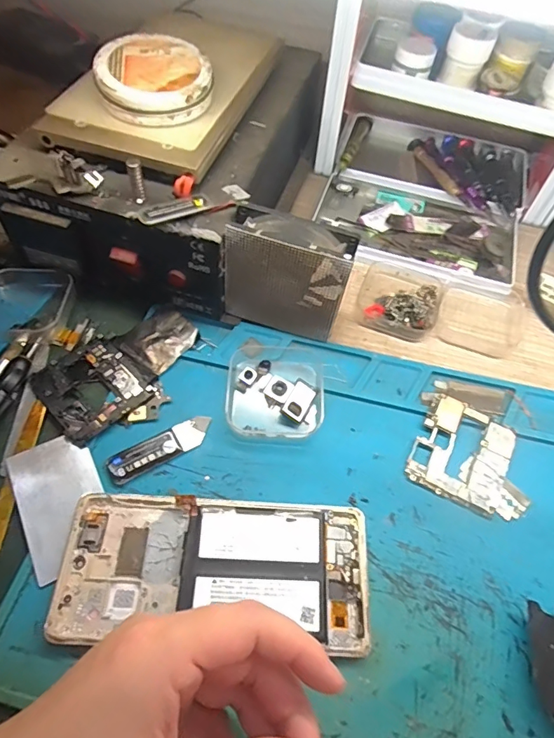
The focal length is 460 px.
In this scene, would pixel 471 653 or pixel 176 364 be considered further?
pixel 176 364

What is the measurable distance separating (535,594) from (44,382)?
32.7cm

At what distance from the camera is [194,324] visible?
1.095 ft

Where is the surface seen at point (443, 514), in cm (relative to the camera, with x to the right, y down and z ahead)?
(10.1, 8.9, 27.8)

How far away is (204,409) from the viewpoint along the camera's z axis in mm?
303

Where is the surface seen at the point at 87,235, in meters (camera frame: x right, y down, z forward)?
(-0.125, -0.088, 0.301)

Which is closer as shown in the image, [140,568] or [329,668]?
[329,668]

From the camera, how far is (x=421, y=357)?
0.348m

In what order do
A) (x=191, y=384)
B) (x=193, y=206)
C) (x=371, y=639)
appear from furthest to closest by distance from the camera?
(x=191, y=384) → (x=193, y=206) → (x=371, y=639)

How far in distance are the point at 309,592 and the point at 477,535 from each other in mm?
109

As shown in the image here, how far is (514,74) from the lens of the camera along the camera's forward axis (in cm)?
37.1

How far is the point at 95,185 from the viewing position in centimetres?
28.6

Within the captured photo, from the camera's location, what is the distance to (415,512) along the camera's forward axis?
27.8 cm

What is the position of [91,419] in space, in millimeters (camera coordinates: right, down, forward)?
(-118, 32, 291)

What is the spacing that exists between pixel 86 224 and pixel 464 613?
0.322m

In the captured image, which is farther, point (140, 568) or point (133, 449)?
point (133, 449)

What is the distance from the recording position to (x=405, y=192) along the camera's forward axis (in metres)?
0.440

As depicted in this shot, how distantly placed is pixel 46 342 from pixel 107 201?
0.110m

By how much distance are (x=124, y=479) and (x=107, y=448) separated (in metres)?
0.026

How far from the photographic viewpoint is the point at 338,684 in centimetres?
18.4

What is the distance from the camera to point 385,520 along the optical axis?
274 millimetres

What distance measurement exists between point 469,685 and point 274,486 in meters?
0.141

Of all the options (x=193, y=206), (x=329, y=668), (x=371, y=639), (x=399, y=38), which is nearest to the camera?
(x=329, y=668)
